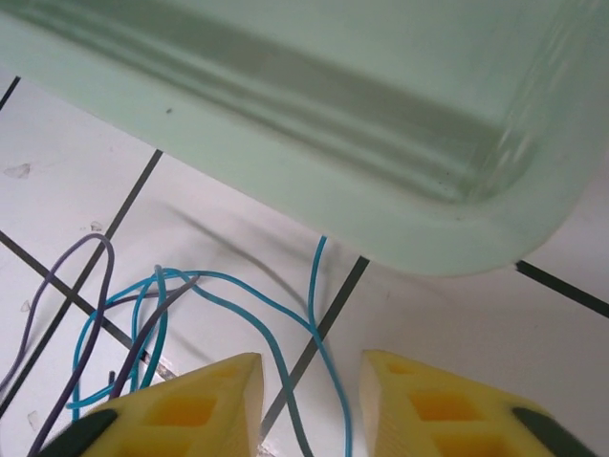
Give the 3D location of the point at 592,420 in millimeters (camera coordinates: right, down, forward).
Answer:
(85, 56, 110)

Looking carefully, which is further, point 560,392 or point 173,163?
point 173,163

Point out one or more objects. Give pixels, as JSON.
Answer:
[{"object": "dark purplish cable", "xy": [103, 295]}]

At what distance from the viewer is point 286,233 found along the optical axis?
143 mm

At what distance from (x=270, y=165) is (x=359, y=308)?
0.086 meters

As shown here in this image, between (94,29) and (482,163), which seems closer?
(482,163)

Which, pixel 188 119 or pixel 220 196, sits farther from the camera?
pixel 220 196

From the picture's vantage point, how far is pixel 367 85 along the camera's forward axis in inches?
5.65

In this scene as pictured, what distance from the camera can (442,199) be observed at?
0.128m

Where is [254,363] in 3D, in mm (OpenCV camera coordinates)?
(-11, 29, 82)

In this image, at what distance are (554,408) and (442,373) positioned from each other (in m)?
0.065

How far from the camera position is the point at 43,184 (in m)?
0.176

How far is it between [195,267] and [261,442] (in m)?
0.069

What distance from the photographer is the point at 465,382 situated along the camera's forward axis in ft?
0.235

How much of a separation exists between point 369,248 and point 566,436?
4.1 centimetres

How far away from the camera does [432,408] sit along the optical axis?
7.1 centimetres

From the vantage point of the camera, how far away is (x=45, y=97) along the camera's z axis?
0.186 m

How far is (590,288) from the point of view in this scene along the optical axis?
11.6cm
